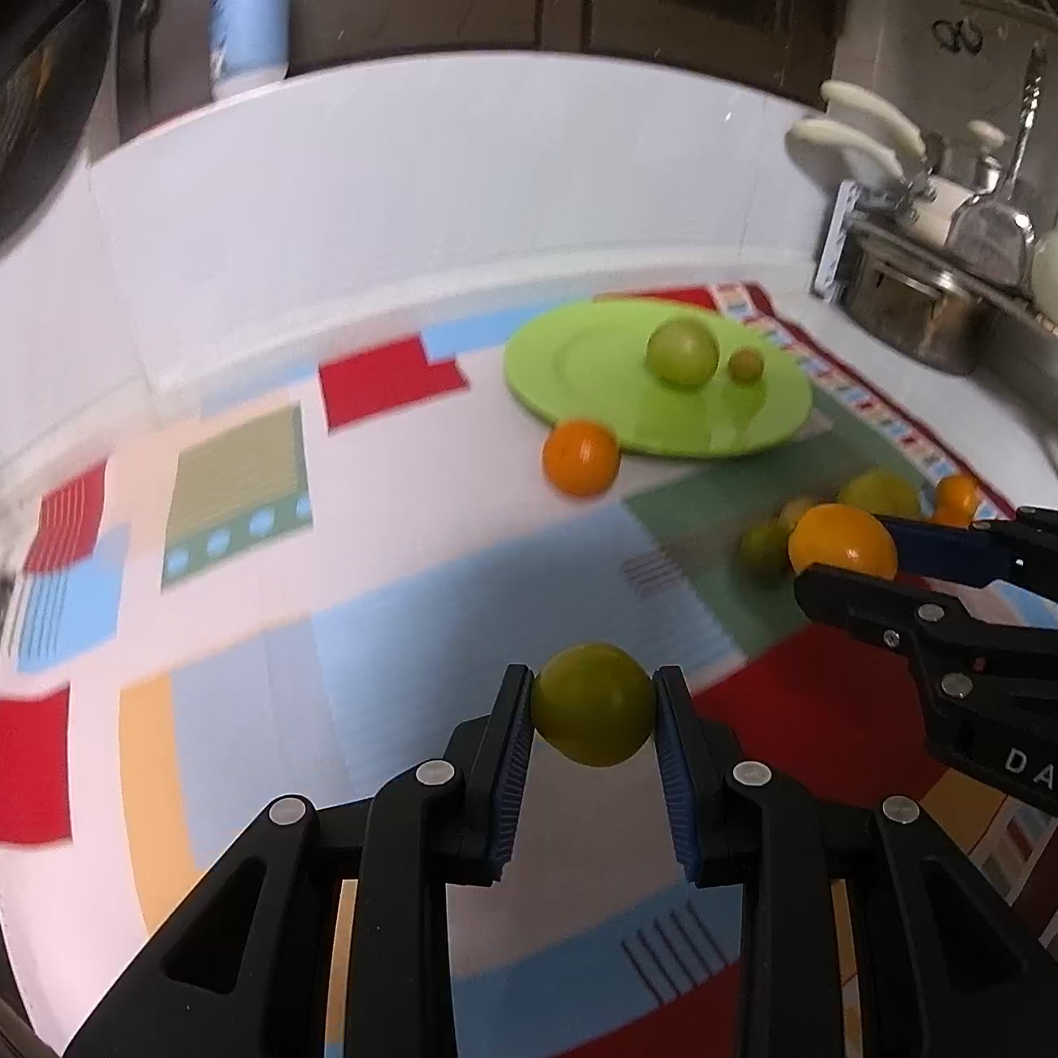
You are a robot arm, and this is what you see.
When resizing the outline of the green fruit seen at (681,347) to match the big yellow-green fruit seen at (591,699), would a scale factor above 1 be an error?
Yes.

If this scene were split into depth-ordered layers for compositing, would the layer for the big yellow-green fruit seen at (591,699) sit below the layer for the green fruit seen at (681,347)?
No.

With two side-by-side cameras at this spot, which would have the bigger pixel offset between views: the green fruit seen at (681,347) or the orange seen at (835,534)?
The orange.

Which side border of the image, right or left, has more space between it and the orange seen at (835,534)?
Left.

